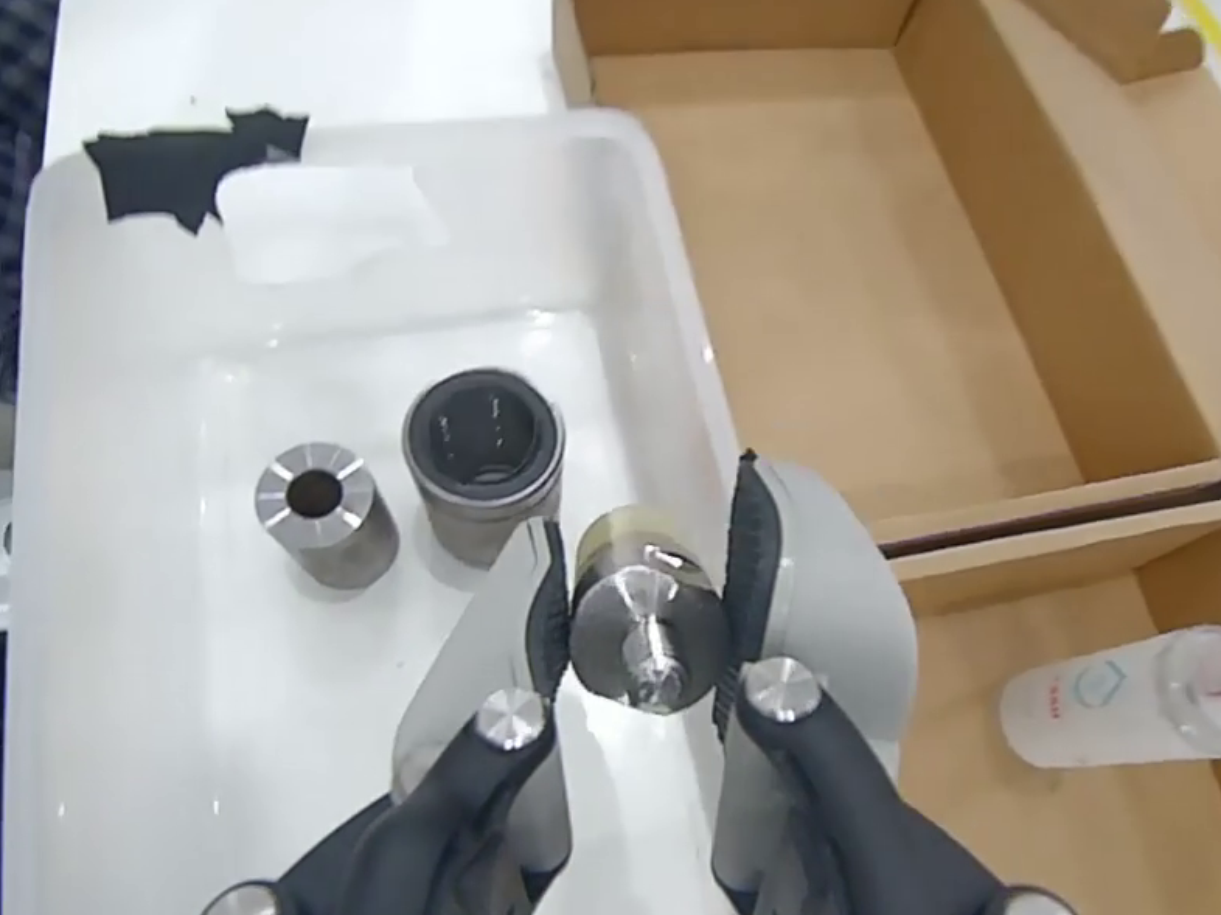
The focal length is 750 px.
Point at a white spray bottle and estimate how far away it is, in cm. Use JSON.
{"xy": [1184, 698], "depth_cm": 21.4}
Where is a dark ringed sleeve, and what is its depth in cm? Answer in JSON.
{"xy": [479, 457], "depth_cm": 26.9}
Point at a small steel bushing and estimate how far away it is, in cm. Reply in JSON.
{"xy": [326, 510], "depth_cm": 25.7}
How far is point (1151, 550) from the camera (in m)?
0.298
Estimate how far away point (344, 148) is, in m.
0.241
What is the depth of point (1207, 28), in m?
1.719
